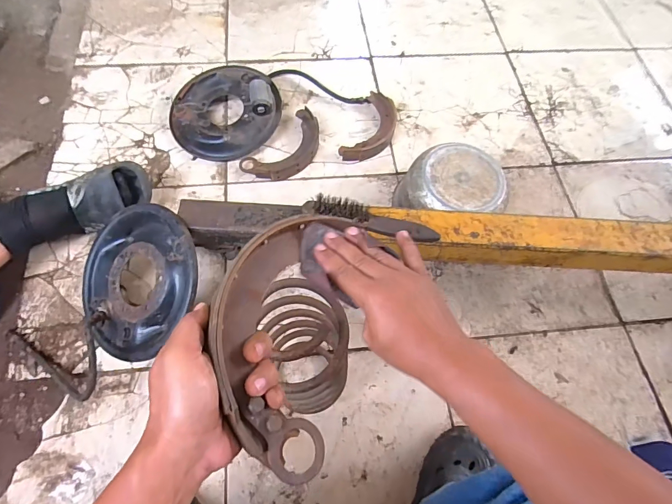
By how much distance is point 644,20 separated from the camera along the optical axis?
120.3 cm

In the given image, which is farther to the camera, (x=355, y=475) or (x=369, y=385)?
(x=369, y=385)

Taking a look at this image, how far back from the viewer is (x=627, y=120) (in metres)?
1.063

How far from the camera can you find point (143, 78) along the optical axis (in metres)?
0.988

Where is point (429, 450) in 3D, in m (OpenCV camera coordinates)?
(0.161, 0.346, 0.682)

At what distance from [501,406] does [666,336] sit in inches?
30.23

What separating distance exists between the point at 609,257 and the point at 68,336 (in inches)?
39.45

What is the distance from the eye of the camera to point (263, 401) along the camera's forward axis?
0.921 feet

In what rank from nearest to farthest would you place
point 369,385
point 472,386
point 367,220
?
point 472,386 < point 367,220 < point 369,385

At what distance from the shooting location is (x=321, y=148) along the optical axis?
3.077 feet

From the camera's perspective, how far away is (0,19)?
3.419 ft

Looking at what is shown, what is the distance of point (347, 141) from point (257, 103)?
0.750ft

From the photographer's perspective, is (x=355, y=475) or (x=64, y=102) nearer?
(x=355, y=475)

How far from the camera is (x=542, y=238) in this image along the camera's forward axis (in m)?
0.695

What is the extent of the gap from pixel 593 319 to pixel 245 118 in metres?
0.887

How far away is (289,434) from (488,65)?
44.94 inches

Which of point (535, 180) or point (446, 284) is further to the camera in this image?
point (535, 180)

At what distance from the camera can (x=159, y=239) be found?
68.2cm

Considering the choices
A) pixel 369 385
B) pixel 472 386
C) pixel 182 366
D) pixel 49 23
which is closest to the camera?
pixel 182 366

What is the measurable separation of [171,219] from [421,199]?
0.467 meters

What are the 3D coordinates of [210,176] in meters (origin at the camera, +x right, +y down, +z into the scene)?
(-0.293, -0.175, 0.891)

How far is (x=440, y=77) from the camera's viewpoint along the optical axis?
1.068 metres

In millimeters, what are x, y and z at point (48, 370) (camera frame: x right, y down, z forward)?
(-521, 215, 680)
